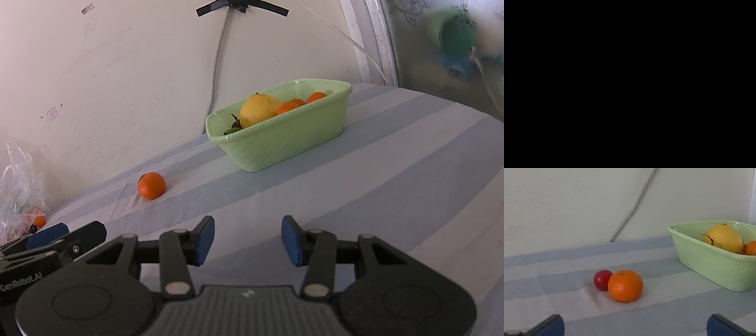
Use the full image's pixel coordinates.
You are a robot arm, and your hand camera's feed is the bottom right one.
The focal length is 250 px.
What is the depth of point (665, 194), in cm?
52.4
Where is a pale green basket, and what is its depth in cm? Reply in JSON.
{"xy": [733, 267], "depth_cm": 27.6}
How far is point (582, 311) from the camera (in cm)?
24.7
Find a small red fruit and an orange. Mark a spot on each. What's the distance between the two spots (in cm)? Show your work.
Small red fruit: pixel (603, 279), depth ≈ 28.4 cm
Orange: pixel (626, 286), depth ≈ 26.1 cm
Offset across the image ≈ 2.8 cm
Depth offset = 28.4 − 26.1 = 2.3 cm
Straight-line distance = √(offset across the image² + depth offset²) = √(2.8² + 2.3²) = 3.6 cm
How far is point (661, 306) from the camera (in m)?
0.27
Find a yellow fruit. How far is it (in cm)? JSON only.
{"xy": [723, 238], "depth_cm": 34.3}
